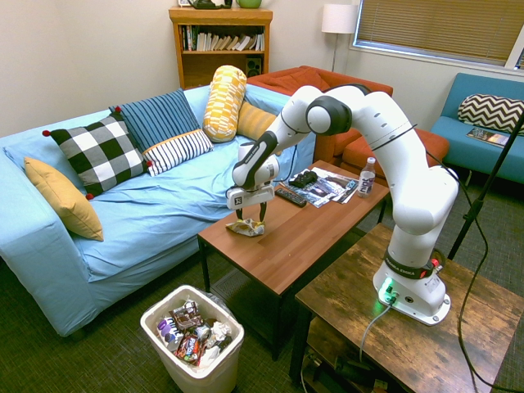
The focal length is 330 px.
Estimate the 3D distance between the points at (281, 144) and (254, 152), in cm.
9.7
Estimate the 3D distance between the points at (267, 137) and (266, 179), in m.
0.20
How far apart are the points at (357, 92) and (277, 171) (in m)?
0.41
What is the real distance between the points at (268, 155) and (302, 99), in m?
0.20
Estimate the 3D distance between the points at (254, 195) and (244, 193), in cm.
4.7
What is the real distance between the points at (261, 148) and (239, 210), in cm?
35.8
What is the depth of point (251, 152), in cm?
104.3
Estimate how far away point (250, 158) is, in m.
1.05
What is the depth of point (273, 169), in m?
1.15
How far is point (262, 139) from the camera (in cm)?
100.3
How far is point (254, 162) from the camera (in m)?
1.05
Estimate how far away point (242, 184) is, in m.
1.10
